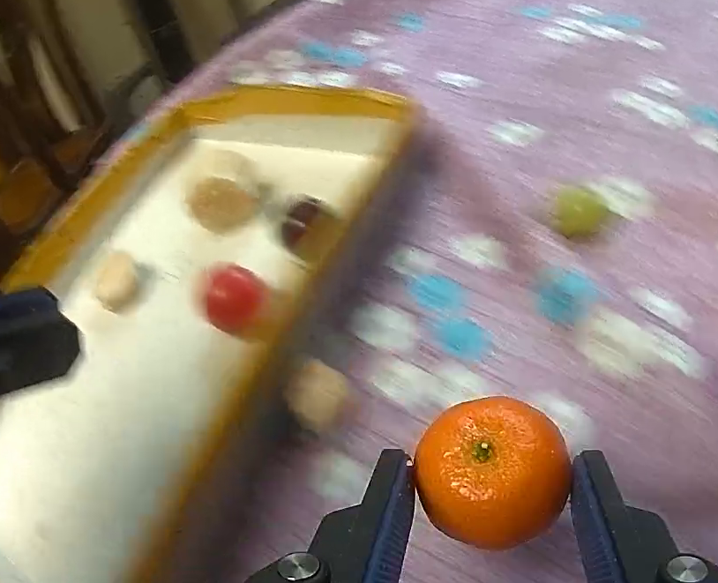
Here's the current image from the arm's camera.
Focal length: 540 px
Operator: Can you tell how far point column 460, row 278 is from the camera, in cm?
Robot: 23.3cm.
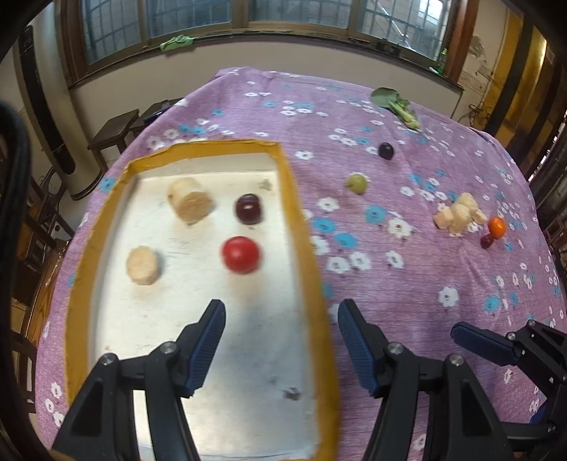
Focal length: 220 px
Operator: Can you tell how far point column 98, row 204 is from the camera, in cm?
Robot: 19.6cm.
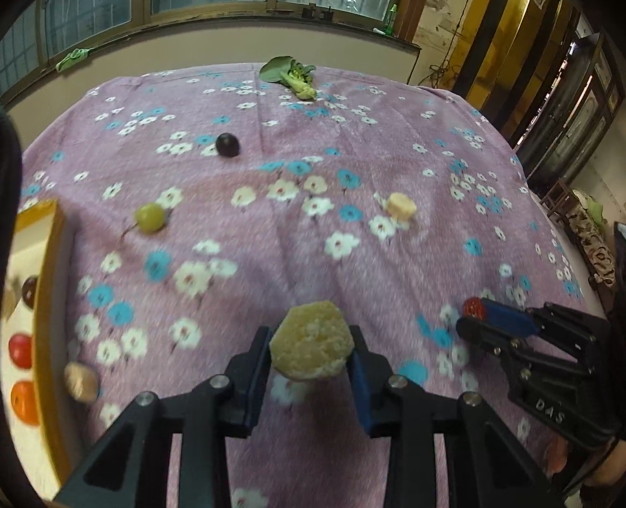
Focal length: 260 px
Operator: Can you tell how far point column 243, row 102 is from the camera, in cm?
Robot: 32.5cm.
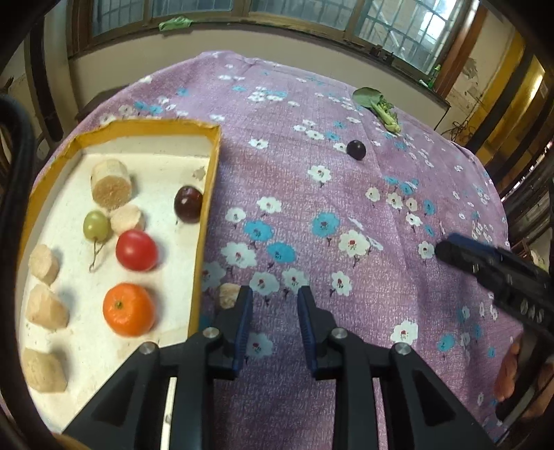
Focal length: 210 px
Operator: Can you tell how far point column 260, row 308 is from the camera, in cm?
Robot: 14.2cm.
